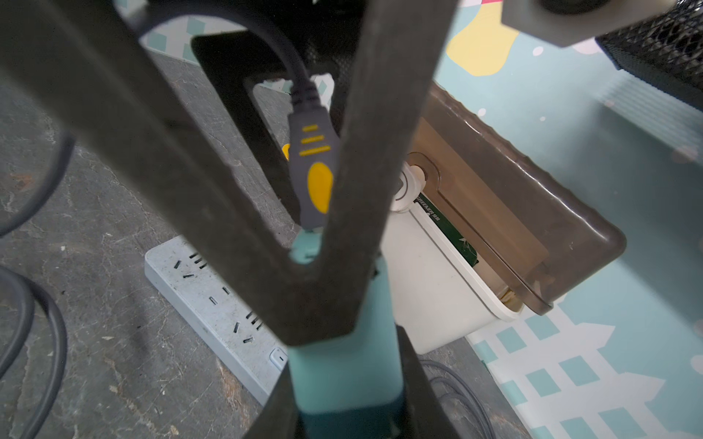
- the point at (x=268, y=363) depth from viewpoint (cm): 20
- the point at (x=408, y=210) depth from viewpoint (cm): 28
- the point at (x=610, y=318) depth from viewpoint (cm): 31
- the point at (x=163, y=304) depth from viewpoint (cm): 21
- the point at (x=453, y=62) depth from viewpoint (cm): 44
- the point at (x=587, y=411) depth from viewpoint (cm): 33
